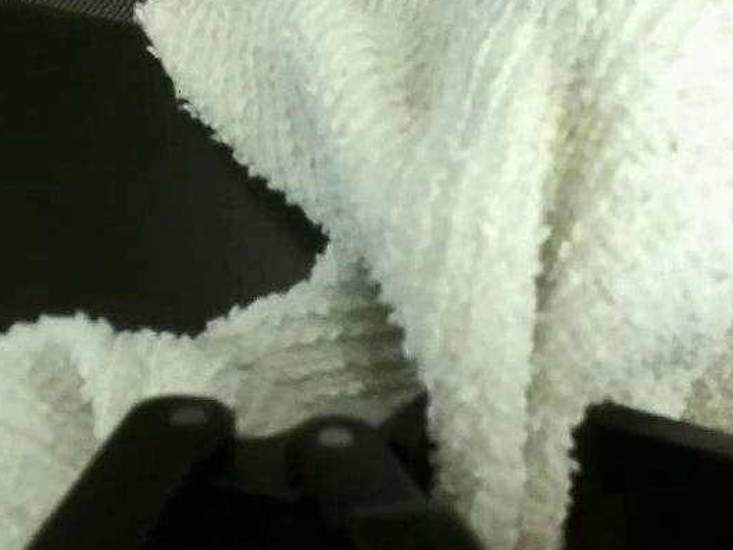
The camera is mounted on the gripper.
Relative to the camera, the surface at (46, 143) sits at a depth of 8.0 inches.
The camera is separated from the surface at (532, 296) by 5.2 inches.
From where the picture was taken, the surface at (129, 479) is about 4.3 inches away.
